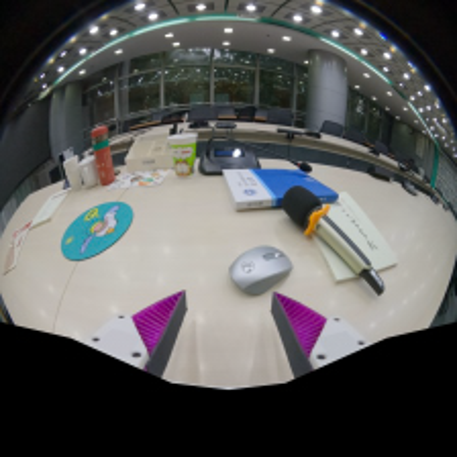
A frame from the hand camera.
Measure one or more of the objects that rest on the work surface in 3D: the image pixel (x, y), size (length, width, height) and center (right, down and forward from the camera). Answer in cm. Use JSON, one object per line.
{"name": "silver computer mouse", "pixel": [260, 268], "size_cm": [8.2, 5.6, 3.4], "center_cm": [4.5, 6.2, 24.7]}

